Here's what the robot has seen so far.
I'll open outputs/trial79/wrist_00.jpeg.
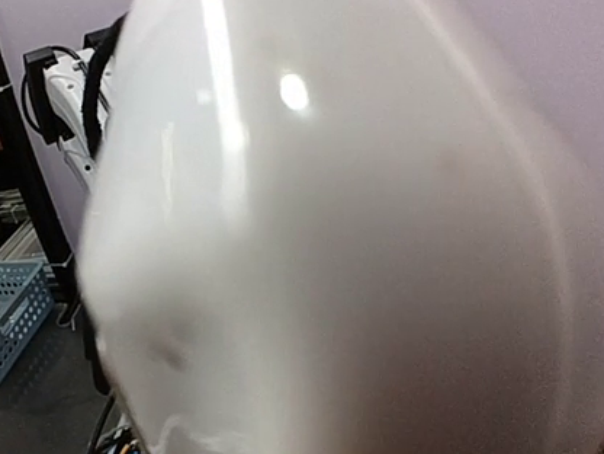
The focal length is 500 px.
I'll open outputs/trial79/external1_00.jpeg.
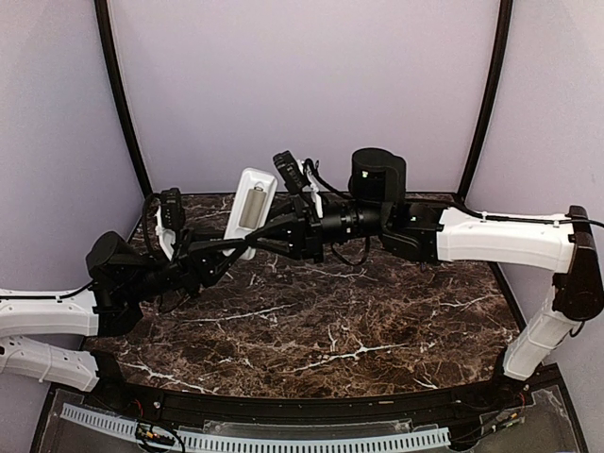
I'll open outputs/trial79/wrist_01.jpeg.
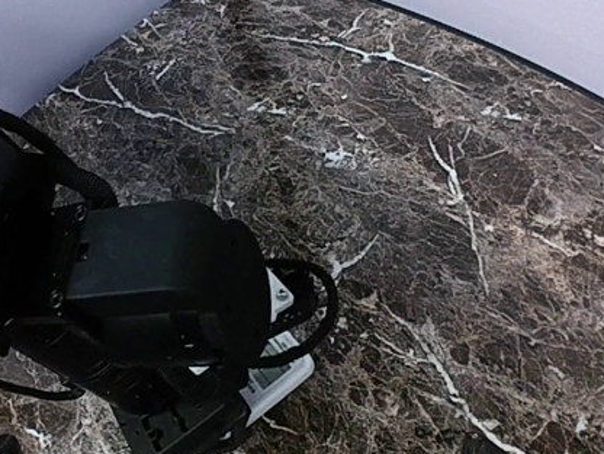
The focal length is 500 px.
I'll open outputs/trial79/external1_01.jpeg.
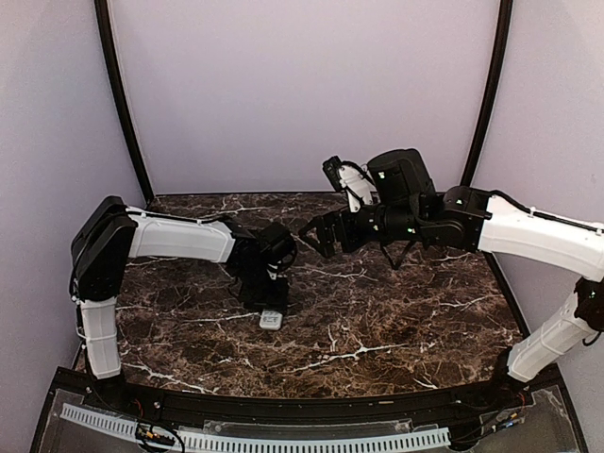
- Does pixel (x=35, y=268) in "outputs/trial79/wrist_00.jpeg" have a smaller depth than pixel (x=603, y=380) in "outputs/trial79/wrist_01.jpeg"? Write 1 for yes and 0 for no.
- 0
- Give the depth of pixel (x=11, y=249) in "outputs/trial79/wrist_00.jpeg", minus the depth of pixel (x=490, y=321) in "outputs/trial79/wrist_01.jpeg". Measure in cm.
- 55.5 cm
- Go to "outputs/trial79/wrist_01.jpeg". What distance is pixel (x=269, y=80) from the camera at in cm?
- 55.1 cm
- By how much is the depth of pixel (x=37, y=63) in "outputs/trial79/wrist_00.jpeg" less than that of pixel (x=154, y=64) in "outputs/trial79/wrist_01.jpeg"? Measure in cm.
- 22.8 cm
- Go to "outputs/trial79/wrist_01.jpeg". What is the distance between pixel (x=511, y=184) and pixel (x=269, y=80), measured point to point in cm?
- 28.8 cm
